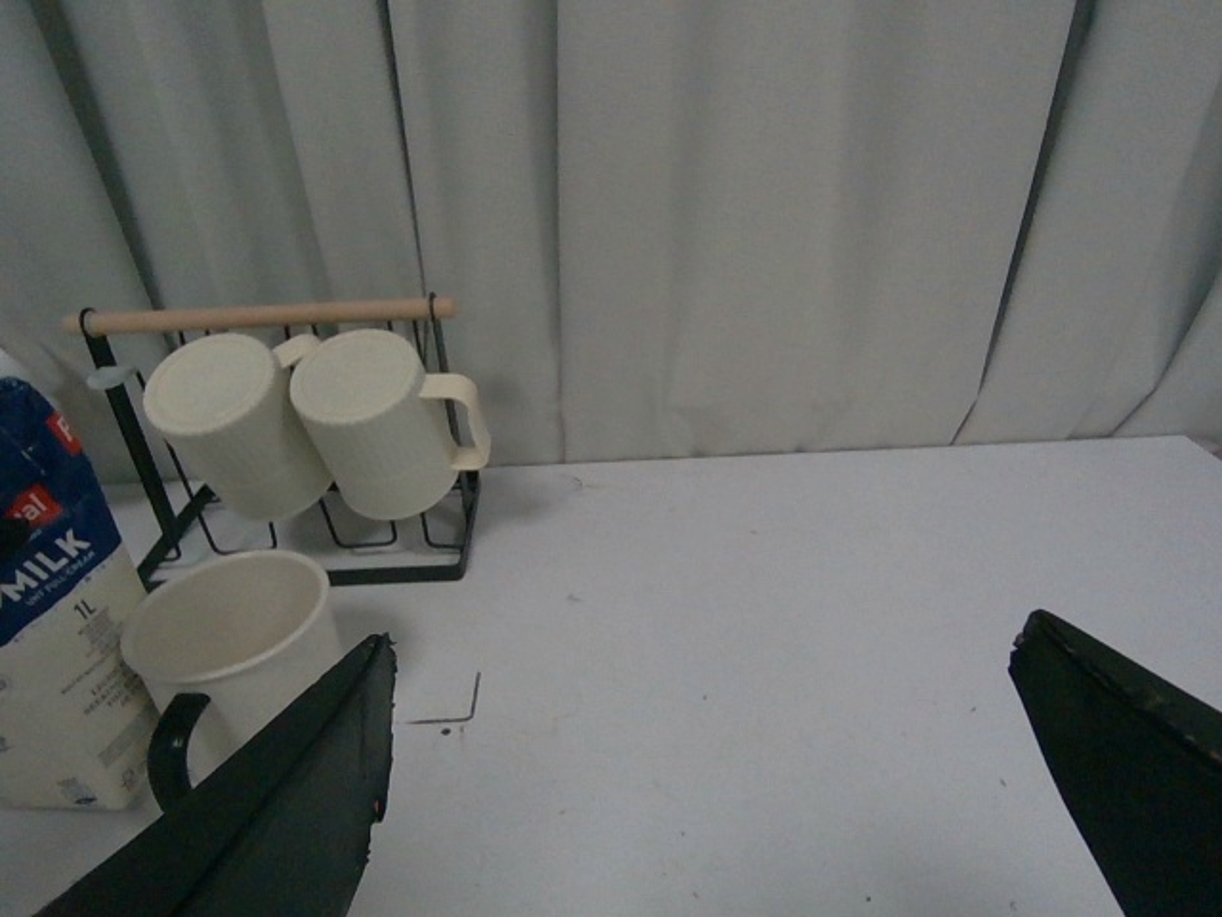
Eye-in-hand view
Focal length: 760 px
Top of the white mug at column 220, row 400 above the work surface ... 17.3 centimeters.
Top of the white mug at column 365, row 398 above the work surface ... 17.2 centimeters.
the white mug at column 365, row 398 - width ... 9.4 centimeters.
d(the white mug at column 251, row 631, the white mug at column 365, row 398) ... 14.5 centimeters.
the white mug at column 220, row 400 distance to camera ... 42.6 centimeters.
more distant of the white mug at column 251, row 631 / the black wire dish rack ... The black wire dish rack.
